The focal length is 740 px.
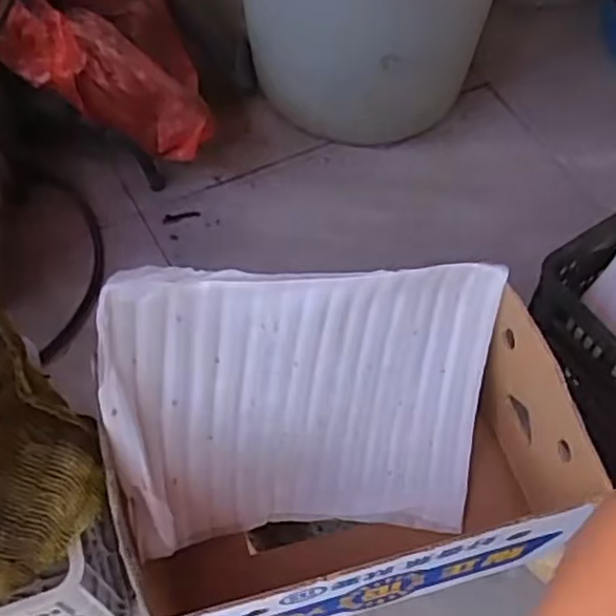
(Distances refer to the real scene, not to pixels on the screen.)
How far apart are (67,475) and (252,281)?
0.313 meters

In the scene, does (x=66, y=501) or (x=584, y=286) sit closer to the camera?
(x=66, y=501)

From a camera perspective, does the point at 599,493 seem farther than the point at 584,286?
No

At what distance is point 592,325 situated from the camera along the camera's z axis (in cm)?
109.6

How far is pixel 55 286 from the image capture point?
5.503 ft

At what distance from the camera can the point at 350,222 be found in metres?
1.753

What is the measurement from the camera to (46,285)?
1666 millimetres

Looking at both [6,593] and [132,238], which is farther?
[132,238]

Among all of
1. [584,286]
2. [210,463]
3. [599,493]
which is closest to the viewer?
[599,493]

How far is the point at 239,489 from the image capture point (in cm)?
96.3

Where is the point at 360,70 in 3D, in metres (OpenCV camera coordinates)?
(0.139, -0.594, 2.040)

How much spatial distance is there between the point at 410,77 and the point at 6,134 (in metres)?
0.995

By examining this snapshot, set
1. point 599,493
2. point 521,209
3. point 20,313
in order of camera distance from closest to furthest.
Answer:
point 599,493, point 20,313, point 521,209

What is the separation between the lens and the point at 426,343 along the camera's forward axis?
99.3 centimetres

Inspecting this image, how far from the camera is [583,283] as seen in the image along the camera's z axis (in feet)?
4.293

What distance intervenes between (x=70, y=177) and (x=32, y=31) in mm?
354

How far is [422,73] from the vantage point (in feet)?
6.711

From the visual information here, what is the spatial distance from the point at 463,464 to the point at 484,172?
1043 mm

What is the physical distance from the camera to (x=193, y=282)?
0.887 m

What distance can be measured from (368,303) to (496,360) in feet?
0.731

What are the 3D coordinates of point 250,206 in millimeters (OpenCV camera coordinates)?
(-127, -216, 1737)

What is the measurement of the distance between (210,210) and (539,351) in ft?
3.216

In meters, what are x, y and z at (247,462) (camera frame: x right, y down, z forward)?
(-0.080, 0.208, 0.964)
